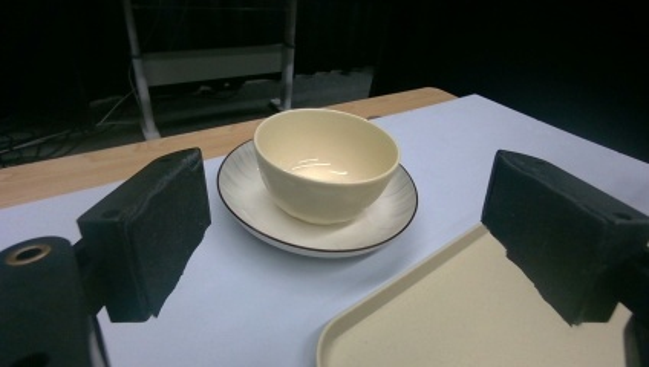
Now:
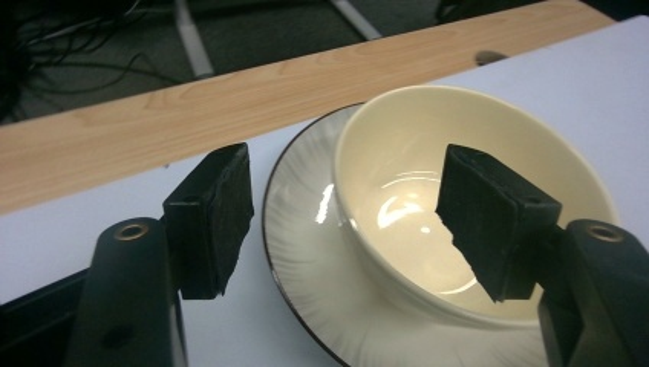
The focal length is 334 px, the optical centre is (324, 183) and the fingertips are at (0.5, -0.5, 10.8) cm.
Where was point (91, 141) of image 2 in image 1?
[96, 169]
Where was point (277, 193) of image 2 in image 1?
[226, 173]
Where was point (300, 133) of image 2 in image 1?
[240, 145]
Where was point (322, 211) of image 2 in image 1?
[254, 188]
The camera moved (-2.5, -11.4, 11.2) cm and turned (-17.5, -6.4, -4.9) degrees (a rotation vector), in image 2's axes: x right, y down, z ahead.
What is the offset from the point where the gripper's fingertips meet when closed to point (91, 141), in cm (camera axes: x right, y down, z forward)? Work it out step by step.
Match in image 1: (96, 169)
Lens distortion: small
With the camera's turn undone = (96, 169) rotated by (17.5, 6.4, 4.9) degrees = (140, 48)
Parallax in y = 48 - 141 = -93 px
Pixels from centre = 48 - 183 = -135 px
Depth = (focal length * move down - pixels from centre * move ahead) / parallax = (334 * (-11.4) - (-135) * 11.2) / (-93) = (-3807.6 - (-1512)) / (-93) = -2295.6 / (-93) = 24.7 cm
Right of the camera: about -17.5 cm
Down from the camera: about -3.2 cm
From the fingertips = (right, down, depth) - fingertips = (-17.5, -3.2, 24.7) - (0.5, -0.5, 10.8) = (-18.0, -2.7, 13.9) cm
Between the fingers? no
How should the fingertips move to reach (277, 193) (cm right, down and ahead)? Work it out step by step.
Match in image 1: (226, 173)
Lens distortion: small
With the camera's turn undone = (226, 173) rotated by (17.5, 6.4, 4.9) degrees = (267, 61)
Parallax in y = 61 - 193 = -132 px
Pixels from centre = 61 - 183 = -122 px
Depth = (focal length * move down - pixels from centre * move ahead) / parallax = (334 * (-11.4) - (-122) * 11.2) / (-132) = (-3807.6 - (-1366.4)) / (-132) = -2441.2 / (-132) = 18.5 cm
Right of the camera = (x - centre x) * depth / focal length = (277 - 324) * 18.5 / 334 = -2.6 cm
Down from the camera = (y - centre y) * depth / focal length = (193 - 183) * 18.5 / 334 = 0.6 cm
From the fingertips = (right, down, depth) - fingertips = (-2.6, 0.6, 18.5) - (0.5, -0.5, 10.8) = (-3.1, 1.1, 7.7) cm
Between the fingers? no
